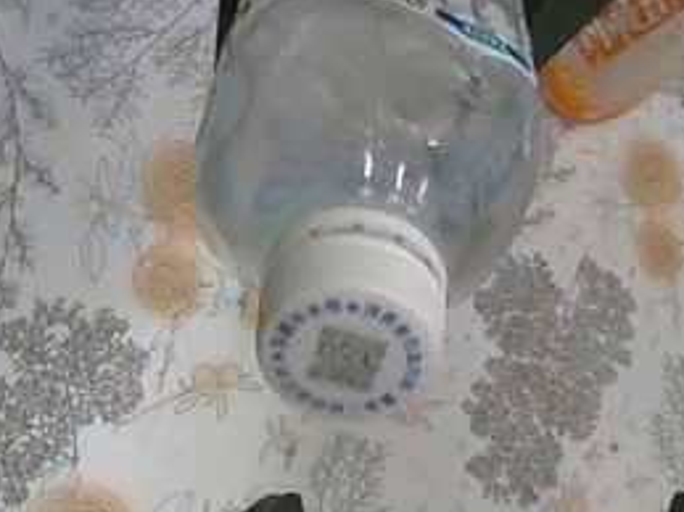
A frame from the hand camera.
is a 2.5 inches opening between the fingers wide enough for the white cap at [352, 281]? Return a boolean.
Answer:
true
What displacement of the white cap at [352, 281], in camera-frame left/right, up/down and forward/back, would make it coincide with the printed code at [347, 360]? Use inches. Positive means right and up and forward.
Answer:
[-0.1, -0.5, +0.3]
